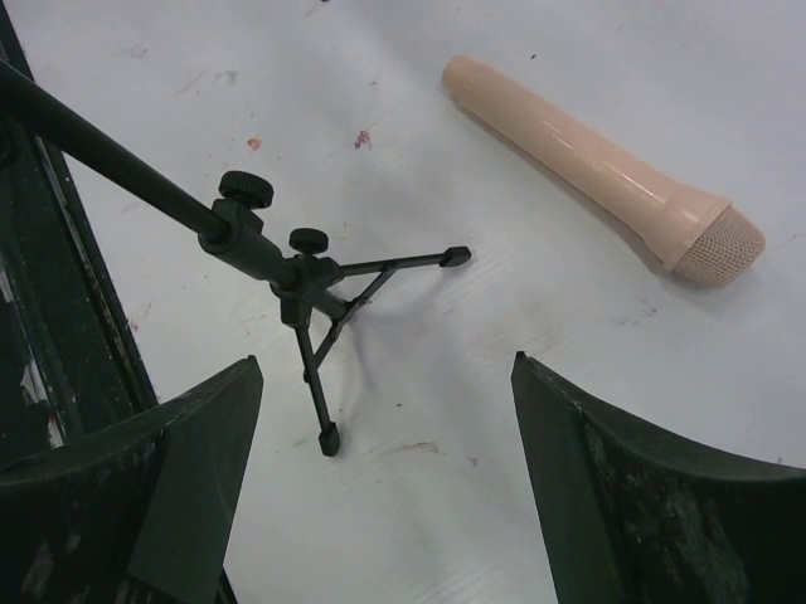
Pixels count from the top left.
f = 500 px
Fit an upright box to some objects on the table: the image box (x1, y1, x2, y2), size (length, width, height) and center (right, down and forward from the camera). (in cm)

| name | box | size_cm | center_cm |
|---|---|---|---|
| beige microphone | [443, 57, 766, 287] | [22.8, 4.1, 4.8] | [11.3, -9.1, 31.6] |

